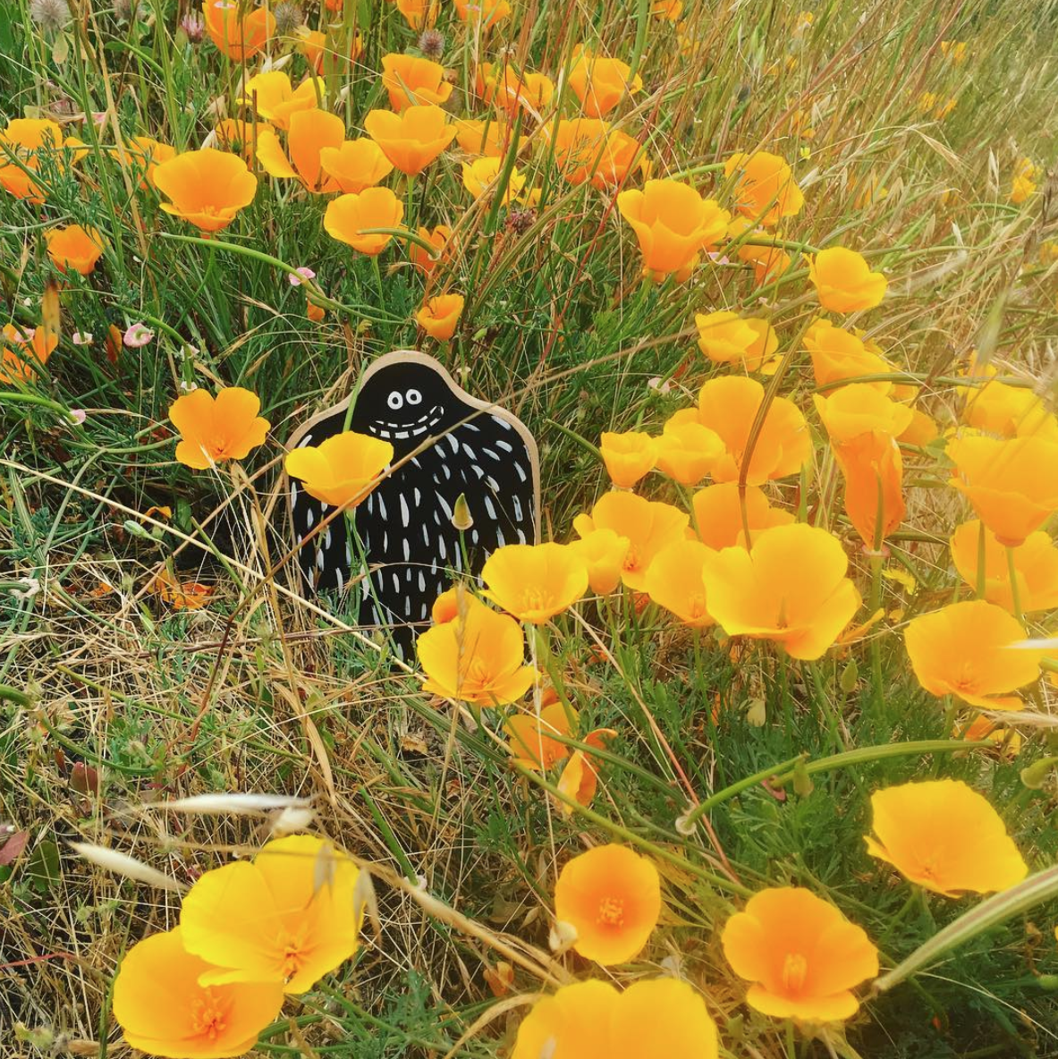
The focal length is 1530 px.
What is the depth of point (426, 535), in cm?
67.1
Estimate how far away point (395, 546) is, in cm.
67.2
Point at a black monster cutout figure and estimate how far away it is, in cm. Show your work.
Position in the image: (418, 493)
Opposite edges: (361, 623), (465, 393)
Span in the image = √((465 - 361)² + (623 - 393)²) = 252 px
Physical span ≈ 11.0 cm
Distance = focal length · physical span / span in the image = 1530 · 11.0 / 252 = 66.8 cm
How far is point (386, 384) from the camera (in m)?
0.639
